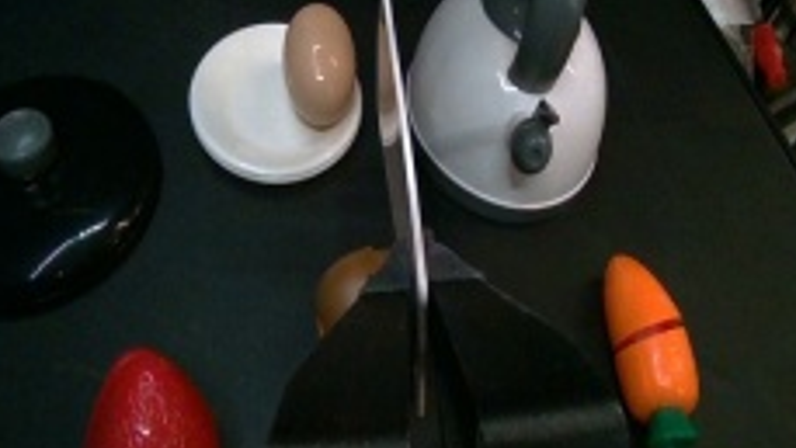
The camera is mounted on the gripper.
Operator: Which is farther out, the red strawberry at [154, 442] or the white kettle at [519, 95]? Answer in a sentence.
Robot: Between the red strawberry at [154, 442] and the white kettle at [519, 95], the greater distance from the camera belongs to the white kettle.
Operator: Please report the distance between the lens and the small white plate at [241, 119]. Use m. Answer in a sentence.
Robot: From where the picture was taken, the small white plate at [241, 119] is about 0.341 m away.
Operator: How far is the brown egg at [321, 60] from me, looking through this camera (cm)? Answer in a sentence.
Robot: The z-distance from the camera to the brown egg at [321, 60] is 32.7 cm.
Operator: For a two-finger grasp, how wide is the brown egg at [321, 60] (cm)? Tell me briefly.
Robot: Edge to edge, the brown egg at [321, 60] spans 4.3 cm.
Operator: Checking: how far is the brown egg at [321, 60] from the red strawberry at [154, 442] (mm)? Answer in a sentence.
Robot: The direct distance between the brown egg at [321, 60] and the red strawberry at [154, 442] works out to 186 mm.
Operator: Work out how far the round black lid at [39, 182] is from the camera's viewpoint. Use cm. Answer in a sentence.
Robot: From the viewpoint of this photo, the round black lid at [39, 182] is 28.2 cm away.
